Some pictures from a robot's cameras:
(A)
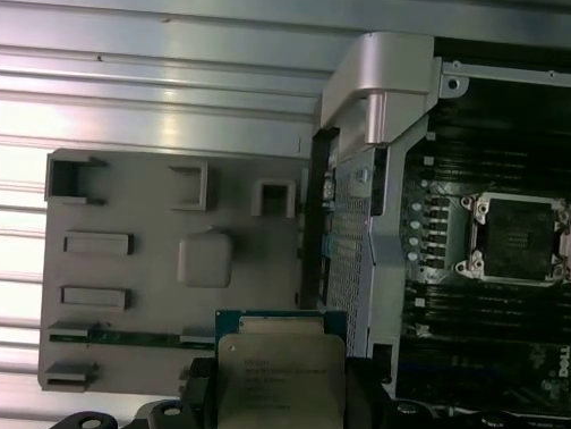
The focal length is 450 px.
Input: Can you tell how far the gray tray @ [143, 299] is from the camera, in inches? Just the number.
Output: 14.9
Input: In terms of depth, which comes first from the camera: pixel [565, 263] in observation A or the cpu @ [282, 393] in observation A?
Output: cpu @ [282, 393] in observation A
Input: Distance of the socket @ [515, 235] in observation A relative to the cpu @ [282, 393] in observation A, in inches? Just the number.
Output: 12.4
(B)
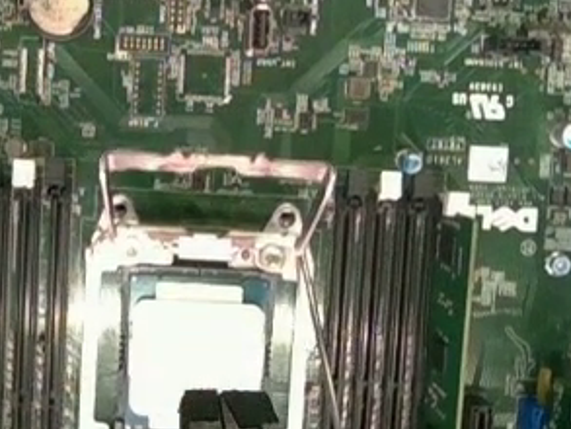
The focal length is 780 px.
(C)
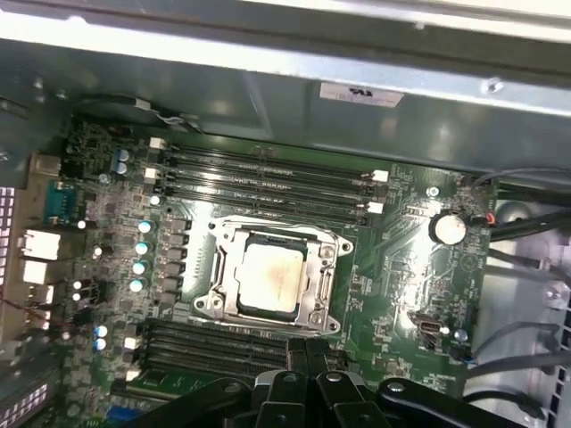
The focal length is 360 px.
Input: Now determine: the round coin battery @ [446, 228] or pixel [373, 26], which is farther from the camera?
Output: round coin battery @ [446, 228]
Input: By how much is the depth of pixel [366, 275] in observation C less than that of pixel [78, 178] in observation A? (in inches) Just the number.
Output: 5.0
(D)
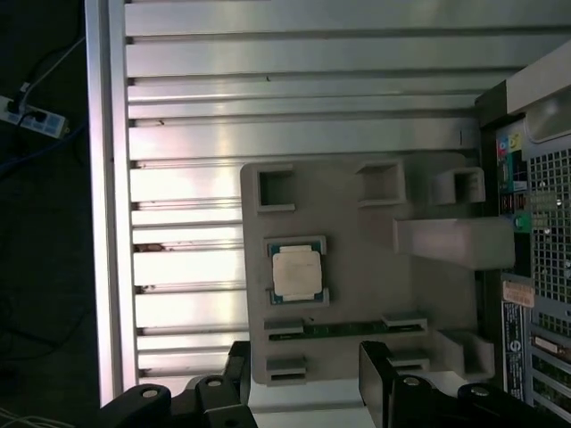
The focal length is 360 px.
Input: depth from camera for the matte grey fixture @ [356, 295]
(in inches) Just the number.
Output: 13.1
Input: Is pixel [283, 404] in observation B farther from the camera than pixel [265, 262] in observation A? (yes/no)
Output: no
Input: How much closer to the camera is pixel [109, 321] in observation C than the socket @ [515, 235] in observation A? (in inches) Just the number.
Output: 5.5
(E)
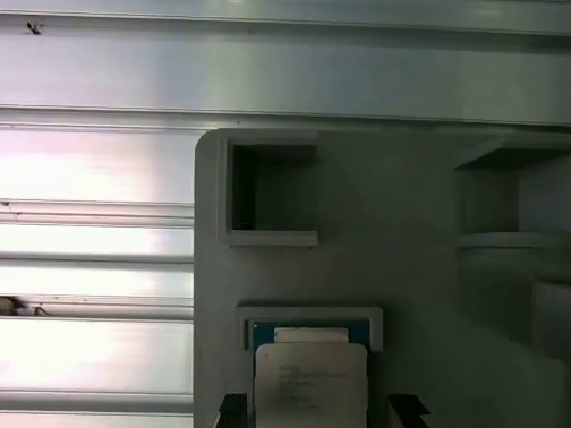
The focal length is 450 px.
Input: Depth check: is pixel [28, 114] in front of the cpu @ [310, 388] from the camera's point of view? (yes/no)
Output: no
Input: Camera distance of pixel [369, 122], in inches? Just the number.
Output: 7.6
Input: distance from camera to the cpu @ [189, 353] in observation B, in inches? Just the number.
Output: 10.2
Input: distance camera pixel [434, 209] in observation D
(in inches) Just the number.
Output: 13.2
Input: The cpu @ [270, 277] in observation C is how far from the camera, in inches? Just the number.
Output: 9.5
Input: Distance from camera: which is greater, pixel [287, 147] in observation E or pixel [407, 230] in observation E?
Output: pixel [407, 230] in observation E
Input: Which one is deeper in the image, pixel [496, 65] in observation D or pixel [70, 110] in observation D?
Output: pixel [70, 110] in observation D
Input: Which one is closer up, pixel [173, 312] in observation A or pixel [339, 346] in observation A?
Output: pixel [339, 346] in observation A
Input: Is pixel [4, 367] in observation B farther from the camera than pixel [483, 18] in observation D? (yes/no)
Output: no
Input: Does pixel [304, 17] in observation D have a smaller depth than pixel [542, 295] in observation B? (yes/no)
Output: no
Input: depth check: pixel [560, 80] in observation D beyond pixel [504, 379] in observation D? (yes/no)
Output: no
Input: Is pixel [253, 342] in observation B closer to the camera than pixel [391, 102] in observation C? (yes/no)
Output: no
